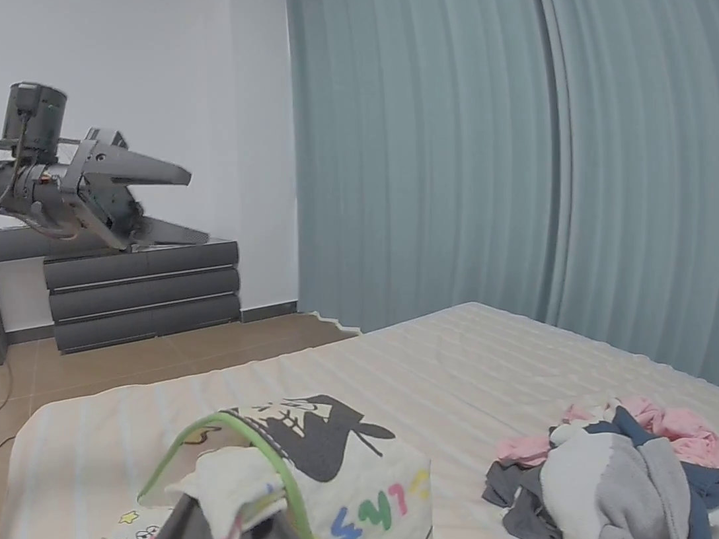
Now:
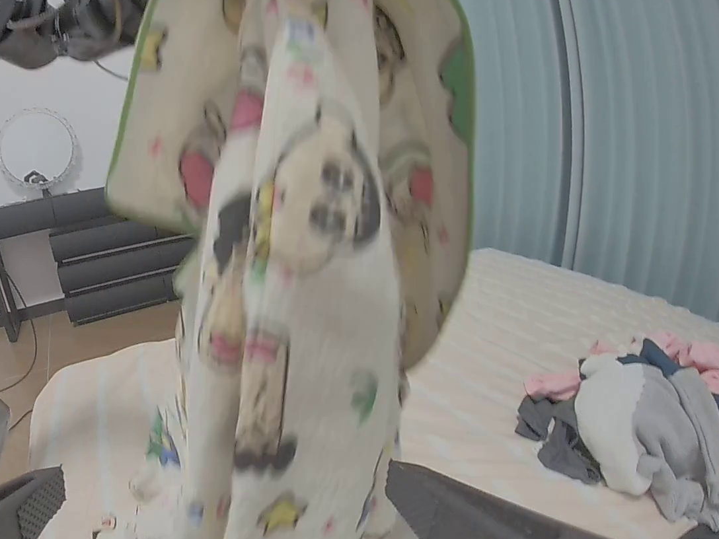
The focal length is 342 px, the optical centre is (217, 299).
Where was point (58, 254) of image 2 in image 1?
[50, 281]
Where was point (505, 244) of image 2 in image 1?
[491, 298]
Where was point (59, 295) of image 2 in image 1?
[49, 322]
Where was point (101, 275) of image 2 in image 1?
[91, 306]
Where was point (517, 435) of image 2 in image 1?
[484, 501]
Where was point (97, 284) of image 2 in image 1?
[86, 314]
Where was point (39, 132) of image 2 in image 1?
hidden
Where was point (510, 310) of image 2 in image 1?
[489, 369]
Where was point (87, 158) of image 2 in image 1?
hidden
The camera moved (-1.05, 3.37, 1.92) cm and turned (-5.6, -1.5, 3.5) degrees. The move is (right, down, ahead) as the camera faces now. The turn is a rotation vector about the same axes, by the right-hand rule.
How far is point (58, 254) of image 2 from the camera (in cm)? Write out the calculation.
In image 1: (50, 281)
Lens distortion: too large to triangulate
Depth ≈ 176.0 cm
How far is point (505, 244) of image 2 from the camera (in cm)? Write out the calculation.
In image 1: (491, 298)
Lens distortion: too large to triangulate
Depth ≈ 115.6 cm
